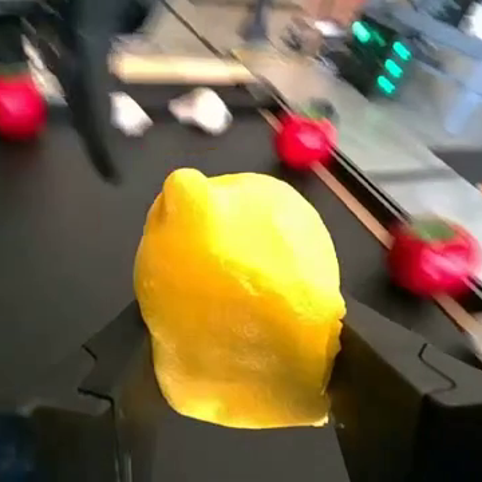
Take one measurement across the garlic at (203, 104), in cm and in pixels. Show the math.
True size ~ 5.0 cm
Edges: (195, 125), (209, 89)
Size in the image = sqrt((209 - 195)**2 + (125 - 89)**2) = 39 px
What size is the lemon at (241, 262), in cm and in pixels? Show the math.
True size ~ 5.5 cm
Edges: (230, 427), (247, 173)
Size in the image = sqrt((247 - 230)**2 + (427 - 173)**2) = 255 px
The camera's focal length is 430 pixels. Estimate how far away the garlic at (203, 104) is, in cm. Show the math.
Depth = focal length * true size / size in the image = 430 * 5.0 / 39 = 55.1 cm
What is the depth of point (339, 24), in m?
3.870
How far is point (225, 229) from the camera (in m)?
0.078
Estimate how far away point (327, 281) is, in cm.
8.3
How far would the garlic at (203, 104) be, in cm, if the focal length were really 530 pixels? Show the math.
Depth = focal length * true size / size in the image = 530 * 5.0 / 39 = 67.9 cm
